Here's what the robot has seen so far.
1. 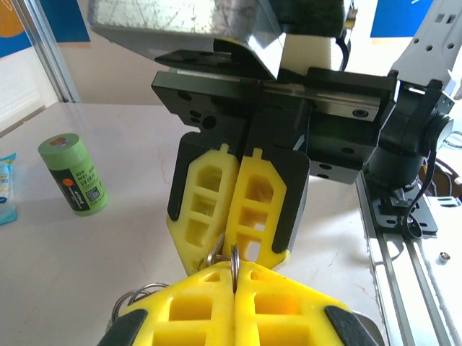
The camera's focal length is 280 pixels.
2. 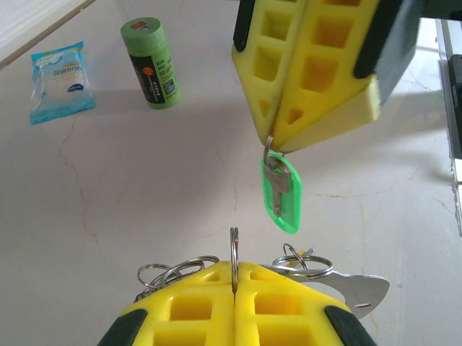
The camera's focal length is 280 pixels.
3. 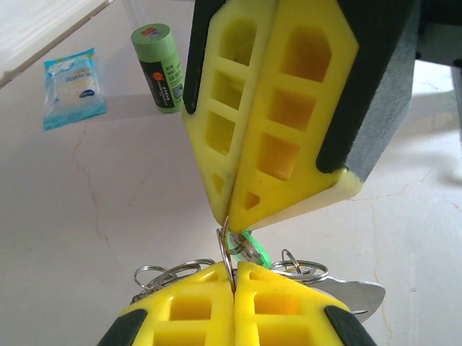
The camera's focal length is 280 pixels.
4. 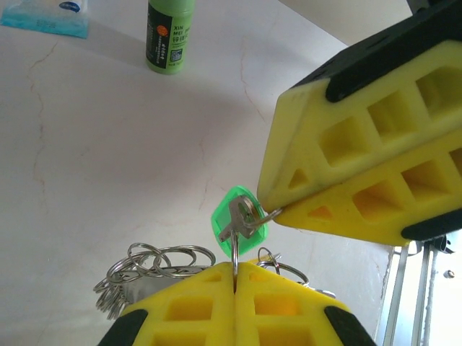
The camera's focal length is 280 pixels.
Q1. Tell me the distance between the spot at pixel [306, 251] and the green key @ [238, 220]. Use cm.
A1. From the spot at pixel [306, 251] to the green key @ [238, 220] it is 23.7 cm.

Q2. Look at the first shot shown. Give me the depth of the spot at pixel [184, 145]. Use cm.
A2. The range from the camera to the spot at pixel [184, 145] is 12.0 cm.

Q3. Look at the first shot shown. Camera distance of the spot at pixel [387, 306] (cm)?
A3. In camera coordinates, the spot at pixel [387, 306] has a depth of 27.5 cm.

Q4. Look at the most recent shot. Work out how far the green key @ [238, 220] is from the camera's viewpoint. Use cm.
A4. Looking through the camera, the green key @ [238, 220] is about 9.6 cm away.

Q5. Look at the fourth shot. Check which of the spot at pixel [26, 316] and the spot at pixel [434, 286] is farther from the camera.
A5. Of the pair the spot at pixel [26, 316] and the spot at pixel [434, 286], the one farther out is the spot at pixel [434, 286].

